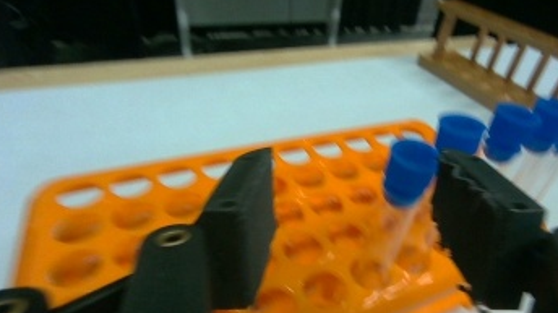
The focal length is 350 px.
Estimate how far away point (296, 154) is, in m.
0.240
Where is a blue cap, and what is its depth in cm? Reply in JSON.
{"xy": [412, 164], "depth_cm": 9.6}
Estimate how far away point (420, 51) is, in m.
0.599
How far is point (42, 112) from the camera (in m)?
0.303
